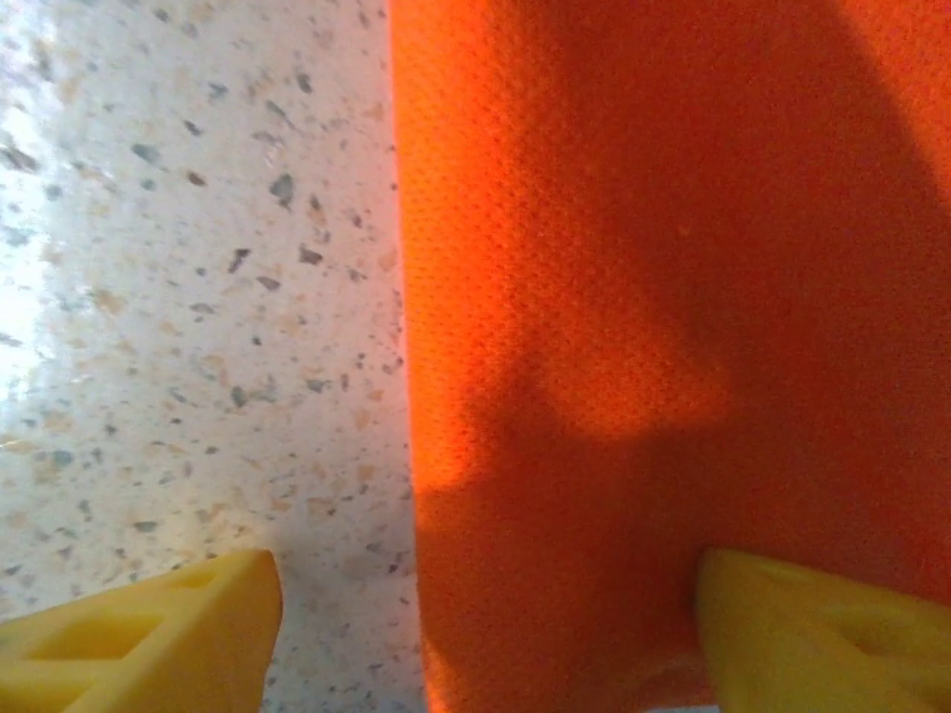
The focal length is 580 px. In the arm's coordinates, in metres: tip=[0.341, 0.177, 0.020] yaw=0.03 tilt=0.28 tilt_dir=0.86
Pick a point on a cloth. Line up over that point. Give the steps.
Cloth: pixel (654, 297)
Spot straight below the gripper: (486, 578)
Offset right in the image ≈ 0.025 m
Offset up in the image ≈ 0.044 m
Image right, in the arm's axes = (cos(yaw), sin(yaw)) = (cos(0.03), sin(0.03)) = (1.000, 0.030)
Image up, in the arm's axes = (-sin(yaw), cos(yaw)) = (-0.030, 1.000)
Move = offset right × image right + offset up × image up = 0.025 × (1.000, 0.030) + 0.044 × (-0.030, 1.000) = (0.024, 0.045) m
Target = tip + move = (0.341, 0.177) + (0.024, 0.045) = (0.365, 0.222) m
Distance to move = √(0.024² + 0.045²) = 0.051 m
Lined up before the move (within 0.02 m)? 0.051 ≥ 0.02, so no
